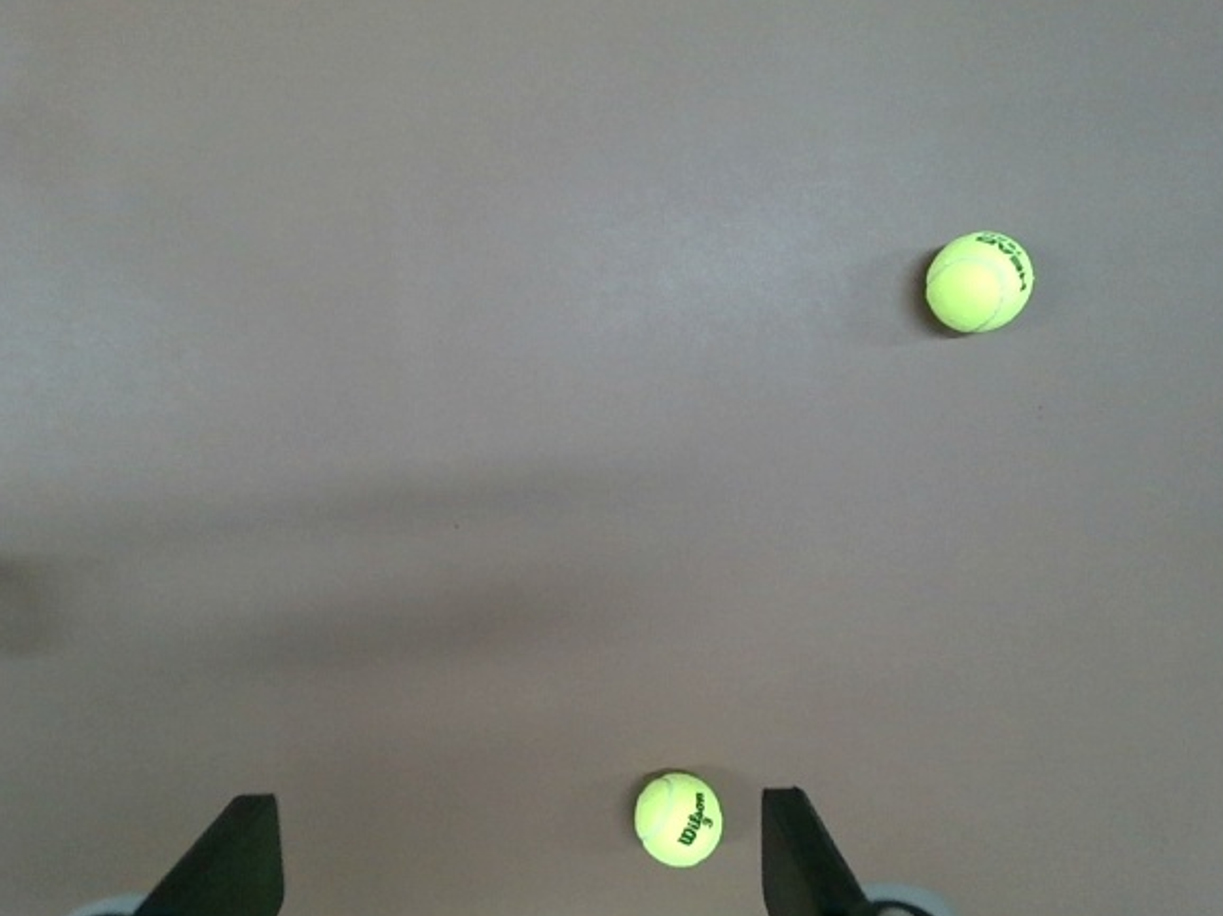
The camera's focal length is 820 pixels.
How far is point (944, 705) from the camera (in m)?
0.653
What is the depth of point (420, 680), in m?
0.666
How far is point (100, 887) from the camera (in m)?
0.712
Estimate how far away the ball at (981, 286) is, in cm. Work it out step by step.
Actual span ≈ 6.3 cm
Opposite edges: (958, 240), (1000, 323)
Span in pixels = √((1000 - 958)² + (323 - 240)²) = 93 px
Depth = focal length × actual span / span in pixels = 820 × 6.3 / 93 = 55.5 cm
